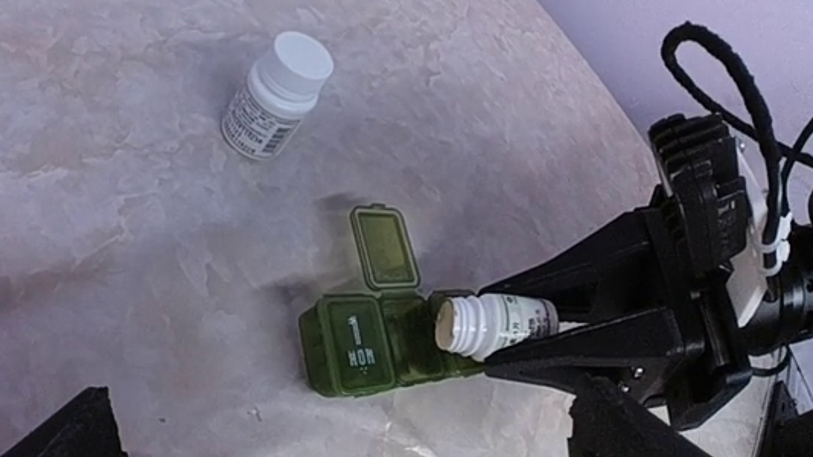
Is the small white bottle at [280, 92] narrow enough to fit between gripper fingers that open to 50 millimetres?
yes
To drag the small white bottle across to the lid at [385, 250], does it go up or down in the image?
down
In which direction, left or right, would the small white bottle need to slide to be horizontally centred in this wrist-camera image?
right
